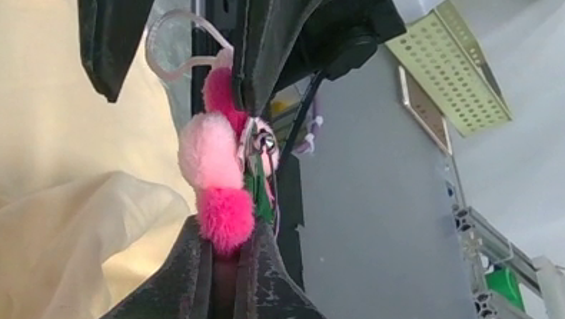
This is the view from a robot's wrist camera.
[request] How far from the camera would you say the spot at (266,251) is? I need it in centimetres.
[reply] 11.8 centimetres
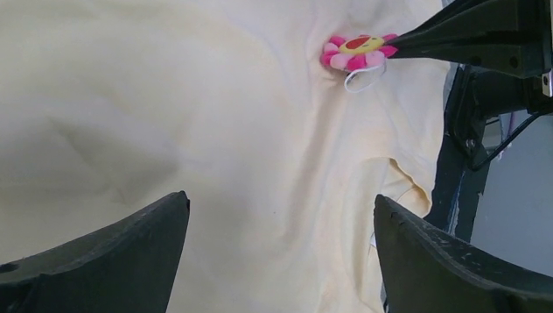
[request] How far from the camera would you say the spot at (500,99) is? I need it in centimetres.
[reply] 48.0 centimetres
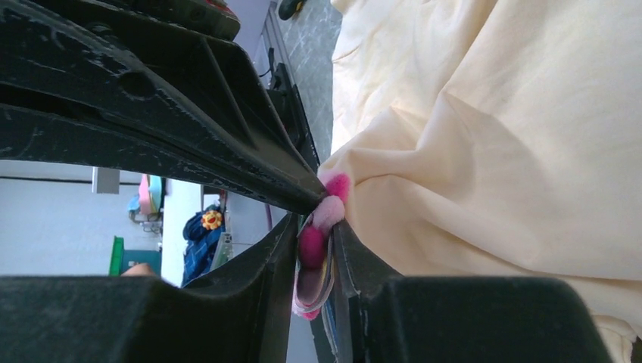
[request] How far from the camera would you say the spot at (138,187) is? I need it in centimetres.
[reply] 312.6 centimetres
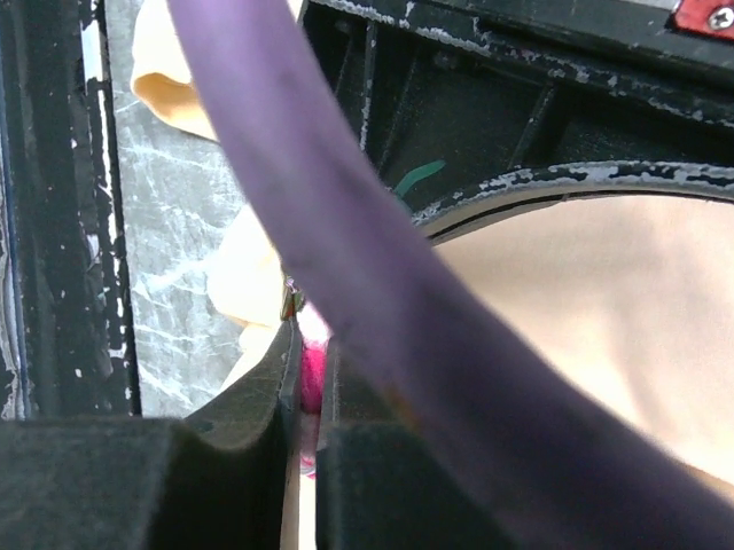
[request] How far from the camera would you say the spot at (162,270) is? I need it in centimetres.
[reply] 23.9 centimetres
